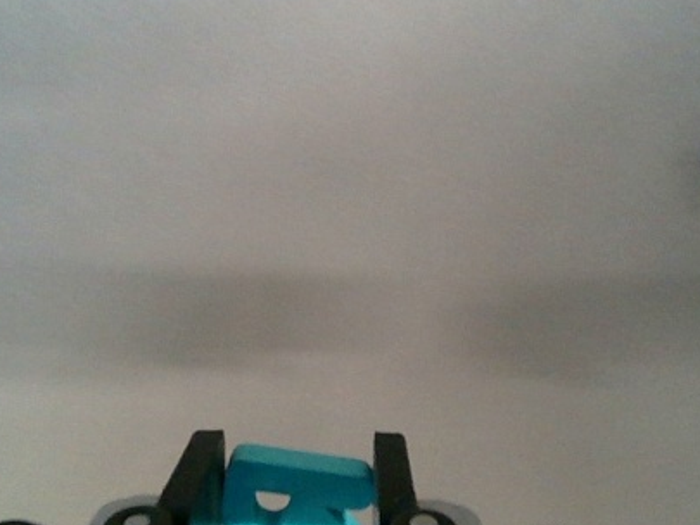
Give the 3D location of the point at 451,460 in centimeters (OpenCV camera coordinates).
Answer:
(4.0, 7.9, 27.0)

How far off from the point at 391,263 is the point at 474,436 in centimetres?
8.1

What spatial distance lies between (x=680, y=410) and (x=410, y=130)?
147mm

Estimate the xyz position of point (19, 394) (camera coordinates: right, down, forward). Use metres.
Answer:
(-0.135, 0.054, 0.271)

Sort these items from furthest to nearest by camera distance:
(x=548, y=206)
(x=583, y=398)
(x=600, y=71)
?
(x=583, y=398) → (x=548, y=206) → (x=600, y=71)

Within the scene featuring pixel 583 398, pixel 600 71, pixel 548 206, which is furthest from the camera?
pixel 583 398

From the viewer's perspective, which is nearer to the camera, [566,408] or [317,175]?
[317,175]

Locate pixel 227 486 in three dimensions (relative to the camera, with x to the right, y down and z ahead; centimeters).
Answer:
(-2.6, 4.8, 14.5)

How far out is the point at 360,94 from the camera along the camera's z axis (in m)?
0.208

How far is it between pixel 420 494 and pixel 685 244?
14.2 cm

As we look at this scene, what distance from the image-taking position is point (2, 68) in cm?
21.2

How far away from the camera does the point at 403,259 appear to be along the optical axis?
0.763 ft

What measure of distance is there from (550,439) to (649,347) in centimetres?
5.2

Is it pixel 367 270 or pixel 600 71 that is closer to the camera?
pixel 600 71

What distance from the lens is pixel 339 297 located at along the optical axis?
0.241 metres

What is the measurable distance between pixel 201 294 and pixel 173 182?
0.143 feet

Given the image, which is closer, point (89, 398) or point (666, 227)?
point (666, 227)

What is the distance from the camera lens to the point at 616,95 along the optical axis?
7.99 inches

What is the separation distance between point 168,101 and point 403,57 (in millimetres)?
76

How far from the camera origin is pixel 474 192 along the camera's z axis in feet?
0.721

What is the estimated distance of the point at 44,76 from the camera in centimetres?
21.3

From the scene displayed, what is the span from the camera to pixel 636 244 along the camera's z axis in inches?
8.82

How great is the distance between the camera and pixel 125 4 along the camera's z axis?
201 millimetres
